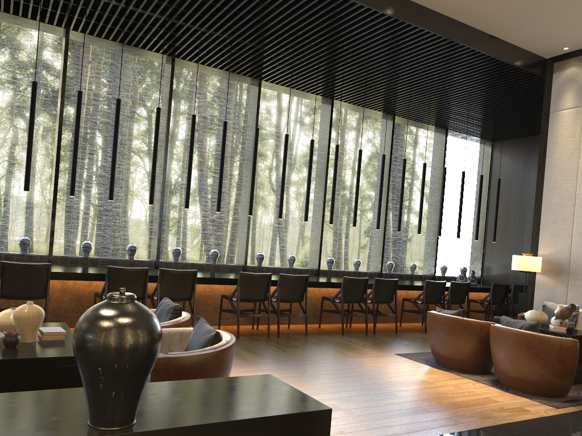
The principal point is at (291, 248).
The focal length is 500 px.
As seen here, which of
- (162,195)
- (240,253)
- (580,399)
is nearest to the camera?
(580,399)

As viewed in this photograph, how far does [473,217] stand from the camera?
1183 centimetres

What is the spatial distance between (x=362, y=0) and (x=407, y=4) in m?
0.67

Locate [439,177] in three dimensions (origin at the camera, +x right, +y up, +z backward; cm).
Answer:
(320, 150, -1082)

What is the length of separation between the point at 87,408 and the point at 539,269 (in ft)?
21.3

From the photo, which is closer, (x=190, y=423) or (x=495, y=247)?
(x=190, y=423)

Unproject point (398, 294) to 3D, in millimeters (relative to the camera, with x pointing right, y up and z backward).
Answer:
(1850, -815, -8690)

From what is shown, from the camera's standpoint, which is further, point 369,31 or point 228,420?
point 369,31

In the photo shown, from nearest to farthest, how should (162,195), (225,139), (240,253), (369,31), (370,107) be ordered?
(369,31), (225,139), (162,195), (240,253), (370,107)

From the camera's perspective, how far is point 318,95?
29.7 feet

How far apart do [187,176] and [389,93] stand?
4.00m

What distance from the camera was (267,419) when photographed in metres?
2.03

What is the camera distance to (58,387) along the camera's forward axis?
8.87 feet

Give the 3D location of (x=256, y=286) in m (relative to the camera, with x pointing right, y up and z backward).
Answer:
(-0.44, -0.49, -6.44)

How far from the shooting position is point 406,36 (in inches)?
251

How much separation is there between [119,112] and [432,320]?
4.50 m

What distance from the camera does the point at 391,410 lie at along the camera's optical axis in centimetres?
389

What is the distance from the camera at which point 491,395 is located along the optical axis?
4.54m

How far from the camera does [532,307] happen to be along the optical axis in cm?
721

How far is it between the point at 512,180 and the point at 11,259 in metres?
9.77

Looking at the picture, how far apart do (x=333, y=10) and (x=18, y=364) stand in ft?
16.4

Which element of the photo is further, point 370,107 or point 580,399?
point 370,107

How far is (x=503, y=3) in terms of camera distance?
5.80 metres
